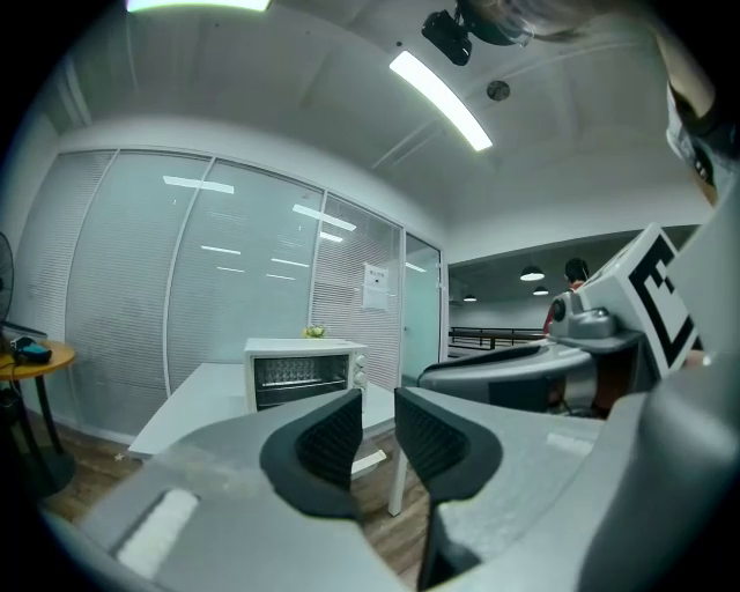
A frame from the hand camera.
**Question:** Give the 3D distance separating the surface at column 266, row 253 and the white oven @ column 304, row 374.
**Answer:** approximately 1.03 m

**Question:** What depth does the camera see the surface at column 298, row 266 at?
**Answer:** approximately 1.40 m

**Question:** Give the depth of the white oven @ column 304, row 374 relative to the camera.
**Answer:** approximately 0.73 m

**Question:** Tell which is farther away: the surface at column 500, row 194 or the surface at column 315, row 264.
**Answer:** the surface at column 500, row 194

